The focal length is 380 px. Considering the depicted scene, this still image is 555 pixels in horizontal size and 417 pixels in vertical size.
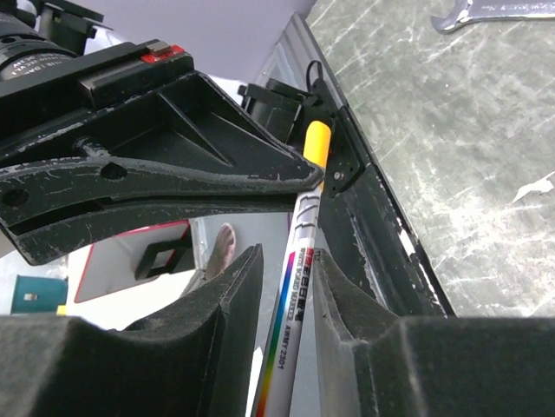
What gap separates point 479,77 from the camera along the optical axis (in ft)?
1.192

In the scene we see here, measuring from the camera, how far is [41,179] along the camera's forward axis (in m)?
0.136

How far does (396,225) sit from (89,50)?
16.34 inches

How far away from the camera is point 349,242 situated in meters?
0.483

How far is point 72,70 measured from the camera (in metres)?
0.153

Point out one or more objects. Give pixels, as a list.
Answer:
- metal wrench (533,11)

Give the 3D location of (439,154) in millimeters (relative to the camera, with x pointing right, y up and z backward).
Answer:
(174, 58, -392)

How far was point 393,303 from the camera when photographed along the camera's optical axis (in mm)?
414

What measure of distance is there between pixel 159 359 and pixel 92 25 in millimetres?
512

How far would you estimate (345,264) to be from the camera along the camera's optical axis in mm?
481

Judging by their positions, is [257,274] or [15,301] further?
[15,301]

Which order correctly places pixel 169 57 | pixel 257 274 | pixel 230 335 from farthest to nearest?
pixel 169 57 > pixel 257 274 > pixel 230 335

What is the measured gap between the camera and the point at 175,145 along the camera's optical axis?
6.60 inches

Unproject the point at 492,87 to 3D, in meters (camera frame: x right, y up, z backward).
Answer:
(0.209, 0.117, -0.350)

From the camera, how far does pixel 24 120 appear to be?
150 millimetres

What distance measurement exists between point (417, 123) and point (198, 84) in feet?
1.039

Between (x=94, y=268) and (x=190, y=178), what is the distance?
1066mm

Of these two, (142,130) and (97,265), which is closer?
(142,130)
